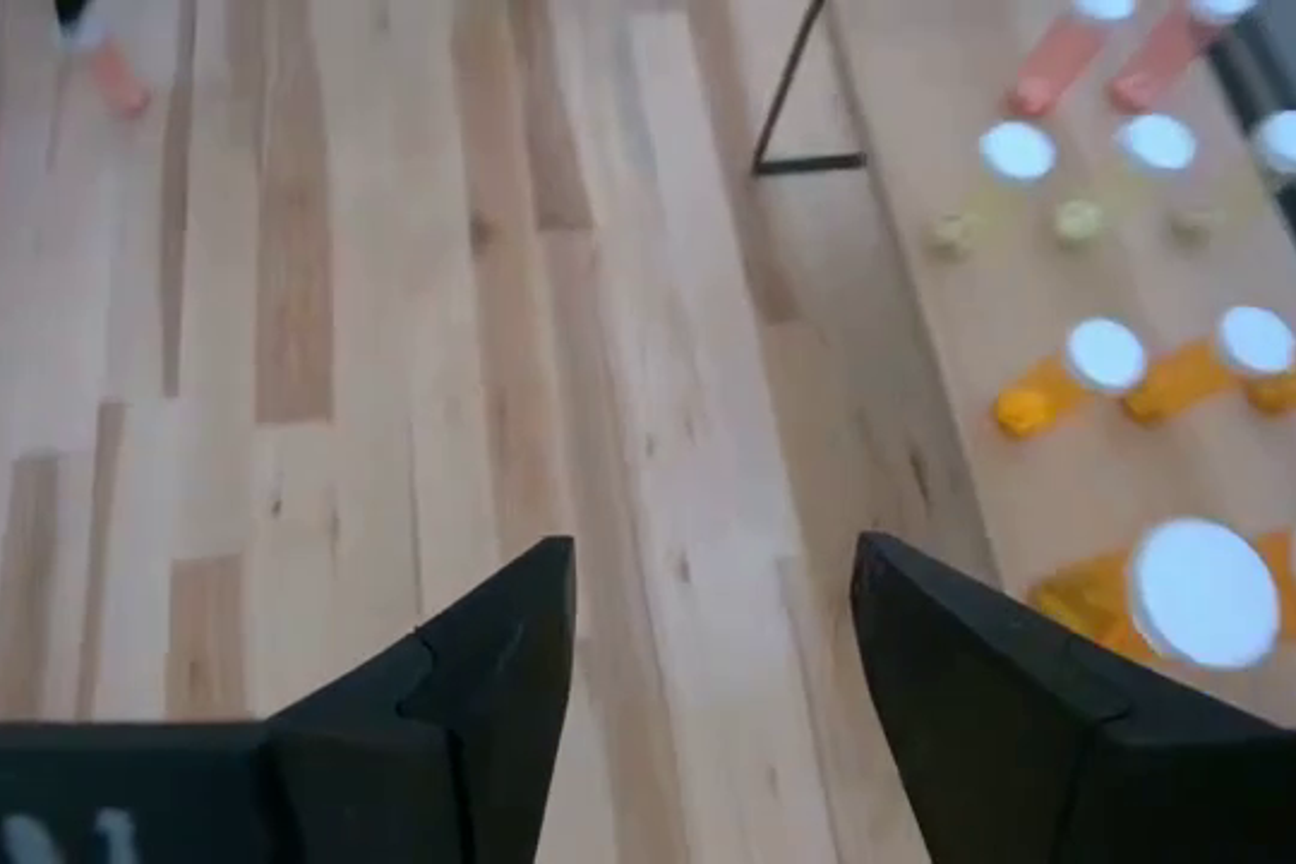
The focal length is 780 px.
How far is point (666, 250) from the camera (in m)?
0.51
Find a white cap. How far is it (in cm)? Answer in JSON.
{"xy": [1201, 579], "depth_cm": 23.5}
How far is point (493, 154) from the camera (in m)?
0.53
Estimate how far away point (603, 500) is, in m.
0.45
